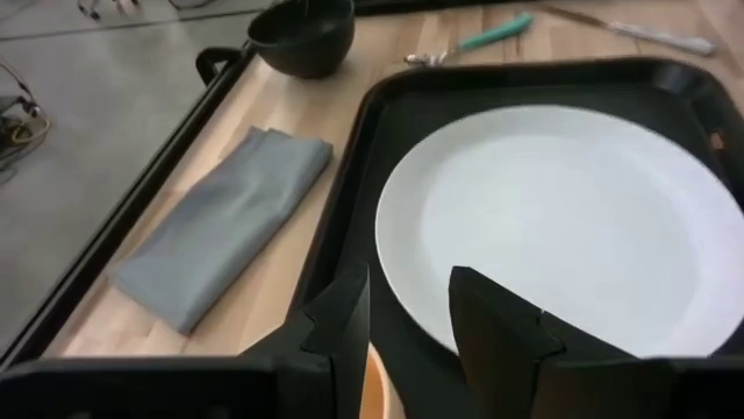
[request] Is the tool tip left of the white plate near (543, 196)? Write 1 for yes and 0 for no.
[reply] 1
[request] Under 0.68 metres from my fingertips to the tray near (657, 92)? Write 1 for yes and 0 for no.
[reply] 1
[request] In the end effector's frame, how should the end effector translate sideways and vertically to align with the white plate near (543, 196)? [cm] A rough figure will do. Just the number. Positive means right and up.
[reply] [14, -4]
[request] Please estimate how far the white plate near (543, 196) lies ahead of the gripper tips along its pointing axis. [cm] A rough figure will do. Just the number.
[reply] 22
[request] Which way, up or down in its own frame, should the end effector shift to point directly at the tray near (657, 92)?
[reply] up
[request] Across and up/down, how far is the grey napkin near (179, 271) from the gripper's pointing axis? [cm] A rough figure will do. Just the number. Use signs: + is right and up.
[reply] [-19, -11]
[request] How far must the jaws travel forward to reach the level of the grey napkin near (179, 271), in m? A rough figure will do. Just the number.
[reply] 0.21
